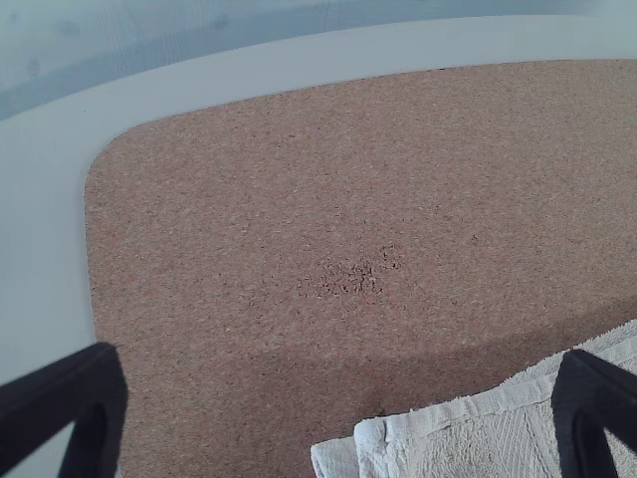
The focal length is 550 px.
Please tell me the depth of pixel (283, 396) as seen from the camera. In centimetres, please. Roughly is fine. Roughly 23 centimeters from the viewpoint.
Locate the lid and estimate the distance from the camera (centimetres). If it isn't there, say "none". none
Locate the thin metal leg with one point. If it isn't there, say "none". none
Which one's nearer, pixel (466, 381) or pixel (176, 36)? pixel (466, 381)
